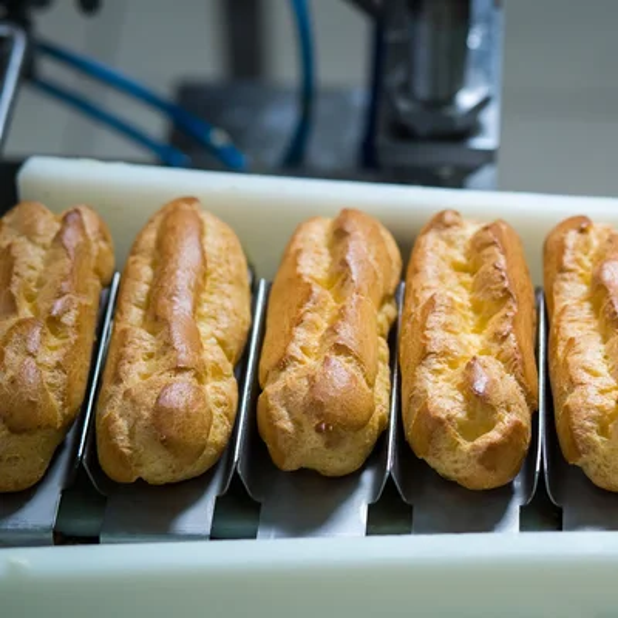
Input: Please work out how wide the baked pastry crust at (173,349) is.
Output: 5 cm or so.
Input: How long is the baked pastry crust at (173,349), as best you can tell?
Output: Probably 12 cm.
Input: Could you estimate how far the baked pastry crust at (173,349) is from the camera?
Output: I'd say 73 cm.
Input: What's the range from the camera to the blue hose at (153,101)?
Output: Around 104 cm.
